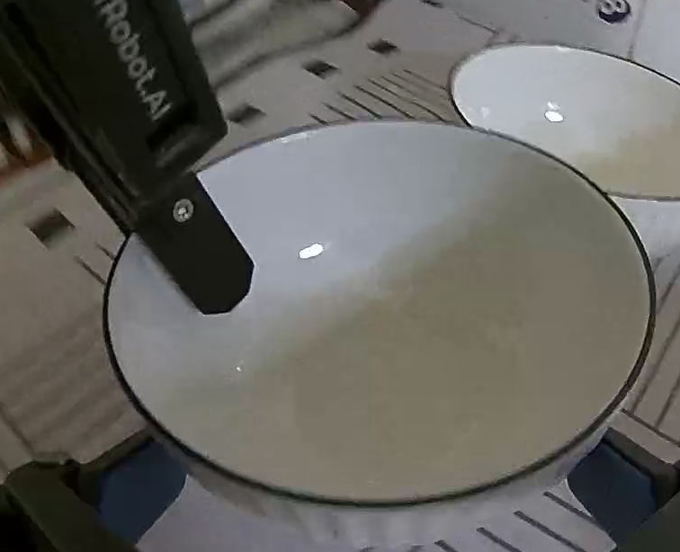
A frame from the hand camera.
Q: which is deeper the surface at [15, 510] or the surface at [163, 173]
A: surface at [163, 173]
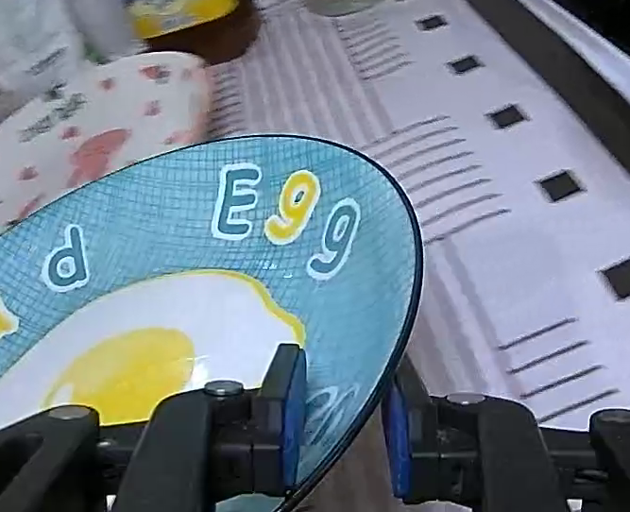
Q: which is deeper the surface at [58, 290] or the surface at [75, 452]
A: surface at [58, 290]
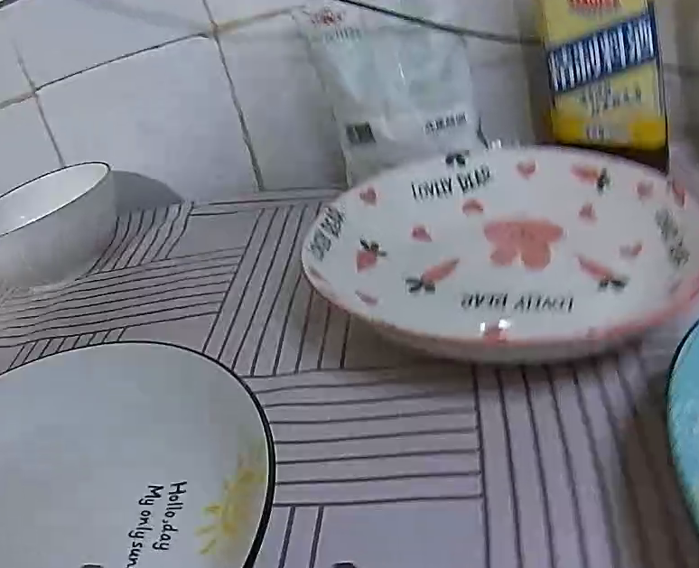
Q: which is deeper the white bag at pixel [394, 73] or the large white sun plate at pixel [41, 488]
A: white bag
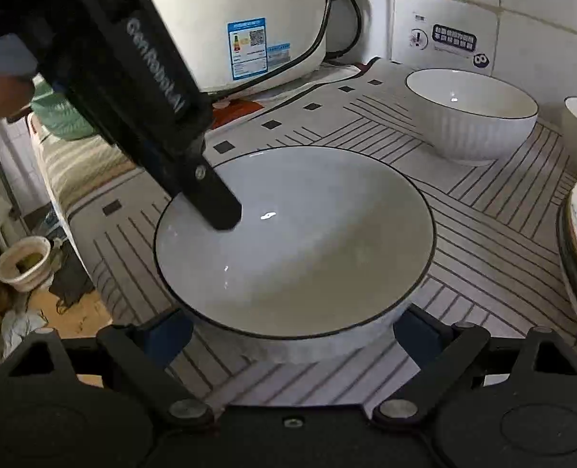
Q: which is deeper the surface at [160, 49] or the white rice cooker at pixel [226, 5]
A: white rice cooker at pixel [226, 5]
